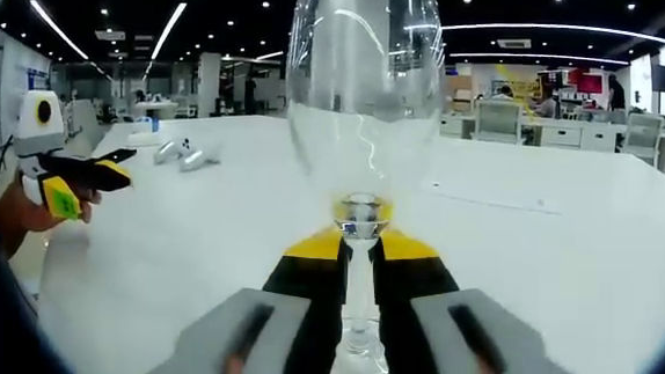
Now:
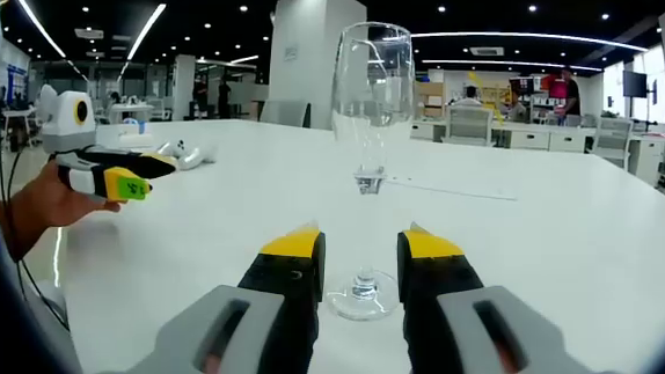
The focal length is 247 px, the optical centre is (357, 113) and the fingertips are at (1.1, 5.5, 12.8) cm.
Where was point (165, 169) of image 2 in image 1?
[120, 180]
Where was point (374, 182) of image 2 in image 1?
[361, 228]
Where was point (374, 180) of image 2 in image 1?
[360, 226]
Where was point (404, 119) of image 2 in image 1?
[427, 115]
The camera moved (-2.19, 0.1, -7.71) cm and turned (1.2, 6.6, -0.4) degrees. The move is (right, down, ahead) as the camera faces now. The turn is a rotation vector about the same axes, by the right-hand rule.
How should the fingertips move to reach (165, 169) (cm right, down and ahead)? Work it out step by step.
In image 1: (120, 180)
Lens distortion: too large to triangulate
Depth ≈ 21.8 cm
Right of the camera ≈ -22.6 cm
Down from the camera ≈ 6.6 cm
Offset = (right, down, depth) − fingertips = (-22.6, 6.6, 21.8) − (1.1, 5.5, 12.8) = (-23.7, 1.1, 9.0) cm
Would closing now pinch that exact spot? no
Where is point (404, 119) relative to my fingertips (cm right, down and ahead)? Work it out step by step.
In image 1: (427, 115)
Lens distortion: small
Without the rotation = (427, 115) rotated by (-1.2, -6.6, 0.4) degrees = (397, 120)
Parallax in x = 397 − 404 = -7 px, too small to triangulate
Depth ≈ 15.9 cm
Right of the camera = (x − centre x) × depth / focal length = (404 − 357) × 15.9 / 247 = 3.0 cm
Down from the camera = (y − centre y) × depth / focal length = (119 − 113) × 15.9 / 247 = 0.4 cm
Offset = (right, down, depth) − fingertips = (3.0, 0.4, 15.9) − (1.1, 5.5, 12.8) = (1.9, -5.1, 3.1) cm
Would closing now pinch that exact spot? no
